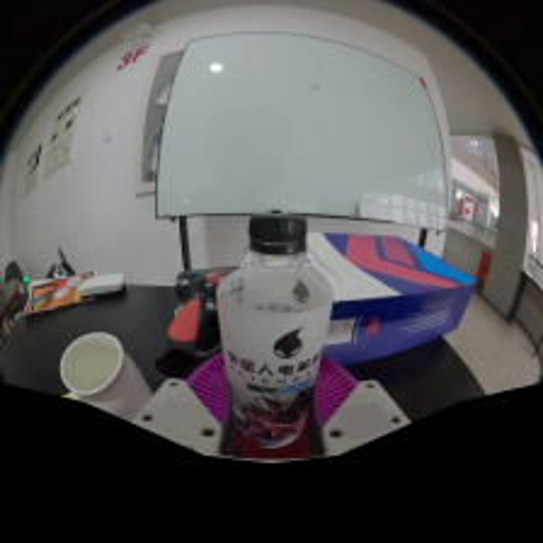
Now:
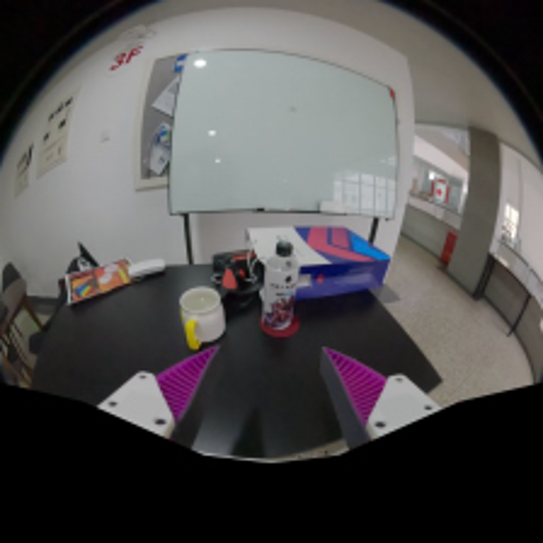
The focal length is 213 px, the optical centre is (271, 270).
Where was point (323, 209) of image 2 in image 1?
[363, 214]
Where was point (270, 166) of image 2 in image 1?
[288, 154]
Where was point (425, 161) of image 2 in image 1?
[452, 178]
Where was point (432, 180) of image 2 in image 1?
[460, 199]
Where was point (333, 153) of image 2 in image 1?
[371, 142]
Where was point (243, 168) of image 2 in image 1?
[252, 157]
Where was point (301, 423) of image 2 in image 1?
out of view
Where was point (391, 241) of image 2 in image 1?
hidden
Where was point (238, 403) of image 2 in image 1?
out of view
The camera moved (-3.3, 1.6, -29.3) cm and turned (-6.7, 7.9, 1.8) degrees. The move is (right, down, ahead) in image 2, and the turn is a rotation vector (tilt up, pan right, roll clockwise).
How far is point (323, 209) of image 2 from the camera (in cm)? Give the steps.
Same point in image 1: (363, 214)
Lens distortion: too large to triangulate
Estimated depth ~ 96.1 cm
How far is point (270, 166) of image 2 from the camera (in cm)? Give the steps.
Same point in image 1: (288, 154)
Lens distortion: too large to triangulate
Estimated depth ~ 86.0 cm
